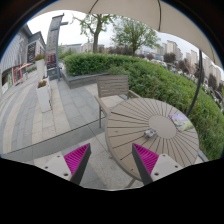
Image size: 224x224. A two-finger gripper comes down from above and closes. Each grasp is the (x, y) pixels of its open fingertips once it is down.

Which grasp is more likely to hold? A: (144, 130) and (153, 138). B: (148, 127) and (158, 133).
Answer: A

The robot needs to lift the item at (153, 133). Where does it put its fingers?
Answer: [[145, 129], [154, 137]]

